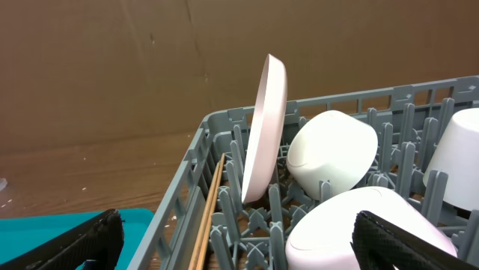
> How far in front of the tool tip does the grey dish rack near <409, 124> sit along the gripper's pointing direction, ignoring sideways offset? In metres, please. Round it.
0.27 m
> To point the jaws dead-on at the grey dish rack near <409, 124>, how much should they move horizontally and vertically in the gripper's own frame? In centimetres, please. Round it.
26 cm right, then 7 cm down
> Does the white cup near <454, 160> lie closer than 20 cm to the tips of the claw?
no
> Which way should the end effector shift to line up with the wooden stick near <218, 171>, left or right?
left
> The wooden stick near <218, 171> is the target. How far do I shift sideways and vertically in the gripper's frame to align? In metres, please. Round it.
0.03 m left, then 0.16 m down
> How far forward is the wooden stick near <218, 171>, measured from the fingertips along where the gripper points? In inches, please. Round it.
11 in
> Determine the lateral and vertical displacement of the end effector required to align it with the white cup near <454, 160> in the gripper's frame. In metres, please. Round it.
0.21 m right, then 0.05 m down
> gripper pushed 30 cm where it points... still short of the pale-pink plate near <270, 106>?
no
